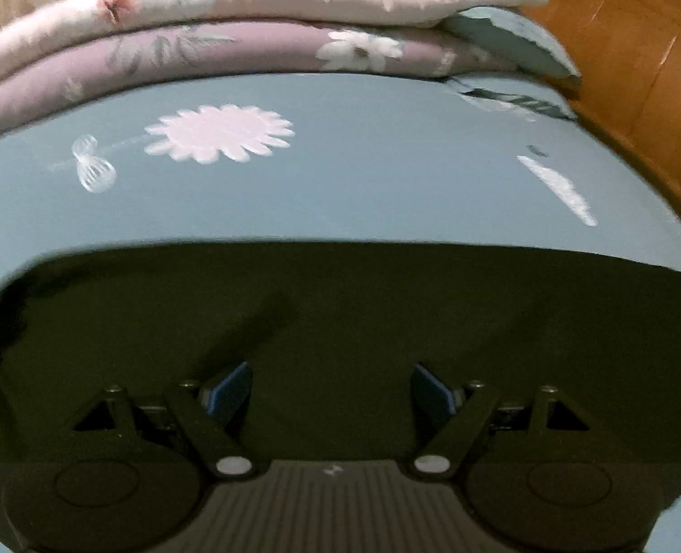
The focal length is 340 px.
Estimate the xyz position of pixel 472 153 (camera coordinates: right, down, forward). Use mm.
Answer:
(157, -148, 362)

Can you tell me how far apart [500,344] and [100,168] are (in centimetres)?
35.1

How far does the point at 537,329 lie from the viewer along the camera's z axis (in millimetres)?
183

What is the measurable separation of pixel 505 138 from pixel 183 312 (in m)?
0.482

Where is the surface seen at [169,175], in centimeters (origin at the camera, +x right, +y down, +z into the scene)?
(-14.0, -8.4, 24.4)

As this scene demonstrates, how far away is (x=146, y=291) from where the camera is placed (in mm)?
159

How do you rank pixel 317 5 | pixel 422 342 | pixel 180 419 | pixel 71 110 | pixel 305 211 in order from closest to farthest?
1. pixel 180 419
2. pixel 422 342
3. pixel 305 211
4. pixel 71 110
5. pixel 317 5

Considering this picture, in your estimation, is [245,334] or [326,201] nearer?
[245,334]

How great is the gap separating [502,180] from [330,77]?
338 mm

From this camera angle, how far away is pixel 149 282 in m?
0.163

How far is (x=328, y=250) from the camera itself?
19.8 centimetres

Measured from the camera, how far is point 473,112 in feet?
1.590

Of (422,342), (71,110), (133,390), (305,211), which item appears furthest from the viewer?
(71,110)

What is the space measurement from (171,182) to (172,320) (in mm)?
140

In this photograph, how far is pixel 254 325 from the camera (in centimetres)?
15.9

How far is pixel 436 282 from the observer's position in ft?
0.639

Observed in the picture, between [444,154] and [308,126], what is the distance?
0.488 feet

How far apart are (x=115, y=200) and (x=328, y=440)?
0.233m

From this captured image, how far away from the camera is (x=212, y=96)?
37.9 cm

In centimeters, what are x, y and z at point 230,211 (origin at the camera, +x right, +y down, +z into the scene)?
(-7.7, -4.6, 22.4)

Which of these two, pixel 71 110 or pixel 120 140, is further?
pixel 71 110

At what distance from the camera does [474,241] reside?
0.245 metres

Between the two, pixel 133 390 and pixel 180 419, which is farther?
pixel 133 390
